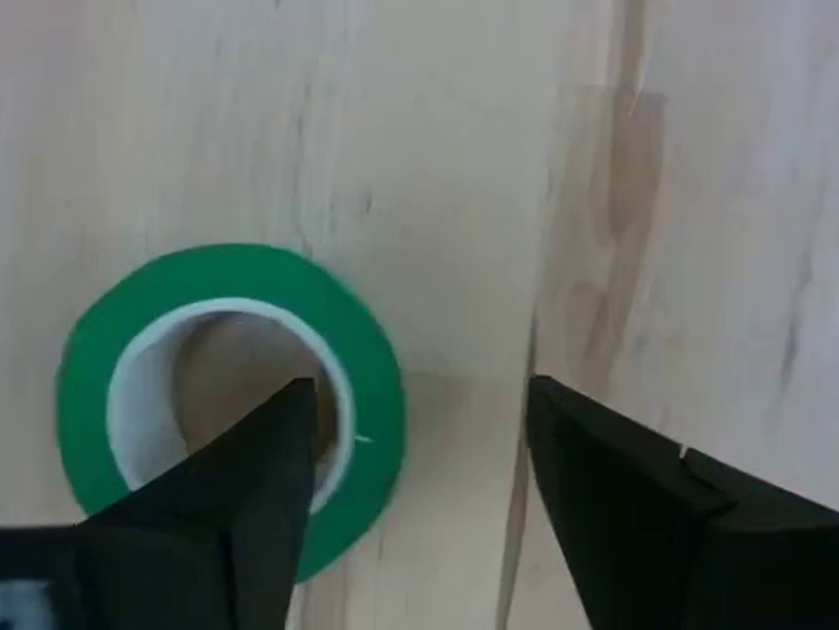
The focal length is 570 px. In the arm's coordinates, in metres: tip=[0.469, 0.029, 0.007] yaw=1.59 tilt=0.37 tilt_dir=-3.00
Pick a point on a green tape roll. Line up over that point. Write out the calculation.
Green tape roll: at (367, 412)
Spot straight below the gripper: (432, 402)
Gap right in the picture: about -0.013 m
Gap up in the picture: about 0.002 m
Picture right, in the arm's axes = (cos(yaw), sin(yaw)) = (cos(1.59), sin(1.59)) = (-0.019, 1.000)
Picture up, in the arm's axes = (-sin(yaw), cos(yaw)) = (-1.000, -0.019)
Move = gap right * picture right + gap up * picture up = -0.013 * (-0.019, 1.000) + 0.002 * (-1.000, -0.019) = (-0.002, -0.013) m
New position = tip + move = (0.469, 0.029) + (-0.002, -0.013) = (0.467, 0.016) m
Distance to move = sqrt((-0.002)^2 + (-0.013)^2) = 0.013 m
Lined up before moving (within 0.02 m)? 0.013 < 0.02, so yes
